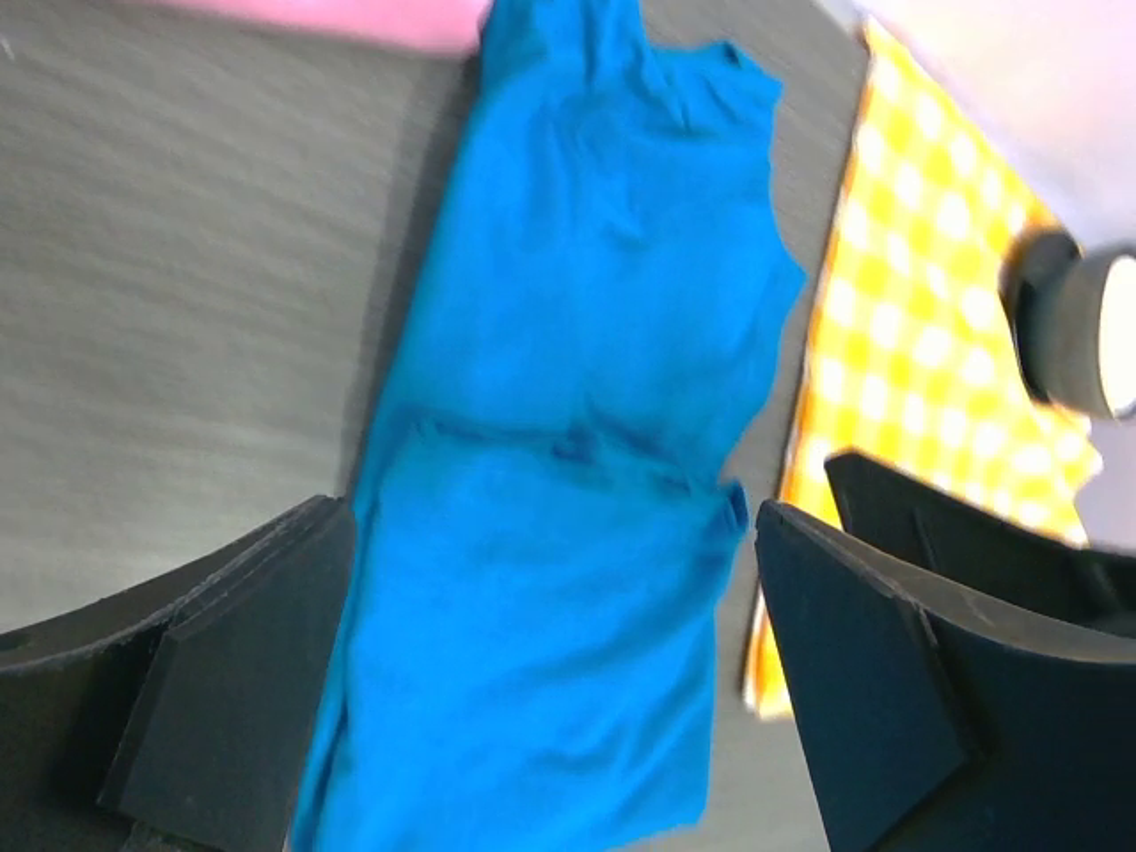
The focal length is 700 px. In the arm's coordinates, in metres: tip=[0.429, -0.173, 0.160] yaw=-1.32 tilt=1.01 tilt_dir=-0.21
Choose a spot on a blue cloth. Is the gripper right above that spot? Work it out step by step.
Blue cloth: pixel (519, 693)
Where the gripper would land: (340, 472)
Offset right in the image: about 0.077 m
Offset up in the image: about -0.100 m
Image right, in the arm's axes = (cos(yaw), sin(yaw)) = (cos(-1.32), sin(-1.32)) = (0.248, -0.969)
Image up, in the arm's axes = (-sin(yaw), cos(yaw)) = (0.969, 0.248)
Move = offset right * image right + offset up * image up = 0.077 * (0.248, -0.969) + (-0.100) * (0.969, 0.248) = (-0.078, -0.099) m
Goal = tip + move = (0.429, -0.173) + (-0.078, -0.099) = (0.351, -0.272) m
Length of the move = sqrt((-0.078)^2 + (-0.099)^2) = 0.126 m
Lined up (within 0.02 m)? 0.126 >= 0.02, so no
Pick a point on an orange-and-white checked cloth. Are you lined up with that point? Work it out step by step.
Orange-and-white checked cloth: pixel (913, 380)
Where the gripper would land: (340, 472)
Offset right in the image: about 0.392 m
Offset up in the image: about 0.047 m
Image right, in the arm's axes = (cos(yaw), sin(yaw)) = (cos(-1.32), sin(-1.32)) = (0.248, -0.969)
Image up, in the arm's axes = (-sin(yaw), cos(yaw)) = (0.969, 0.248)
Move = offset right * image right + offset up * image up = 0.392 * (0.248, -0.969) + 0.047 * (0.969, 0.248) = (0.143, -0.368) m
Goal = tip + move = (0.429, -0.173) + (0.143, -0.368) = (0.572, -0.541) m
Length of the move = sqrt(0.143^2 + (-0.368)^2) = 0.395 m
Lined up (within 0.02 m)? 0.395 >= 0.02, so no
